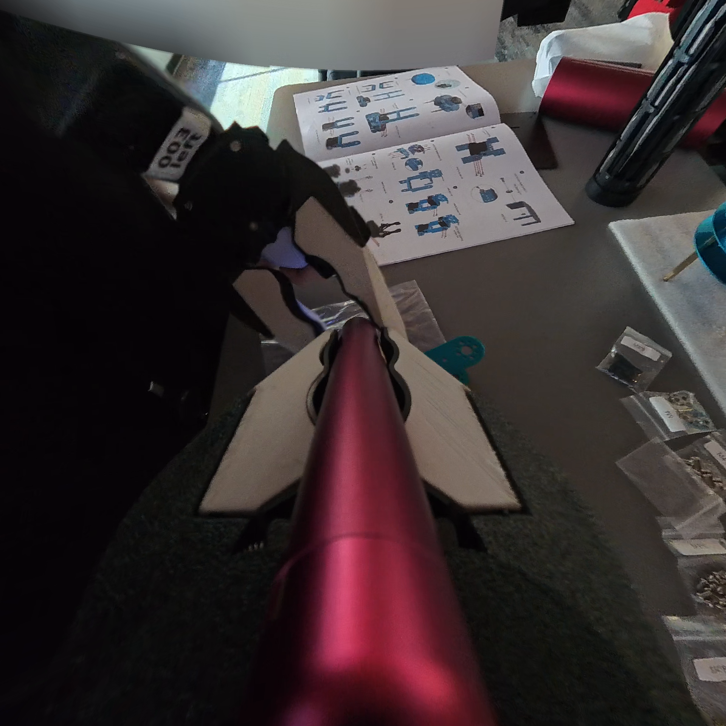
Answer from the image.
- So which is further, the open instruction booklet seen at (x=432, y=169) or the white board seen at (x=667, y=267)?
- the open instruction booklet
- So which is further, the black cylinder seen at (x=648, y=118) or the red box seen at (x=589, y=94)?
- the red box
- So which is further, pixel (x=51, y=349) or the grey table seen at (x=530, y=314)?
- the grey table seen at (x=530, y=314)
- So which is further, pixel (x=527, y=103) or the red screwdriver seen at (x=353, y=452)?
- pixel (x=527, y=103)
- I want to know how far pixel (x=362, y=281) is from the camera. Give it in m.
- 0.17 metres
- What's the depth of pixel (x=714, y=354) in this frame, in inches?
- 11 inches
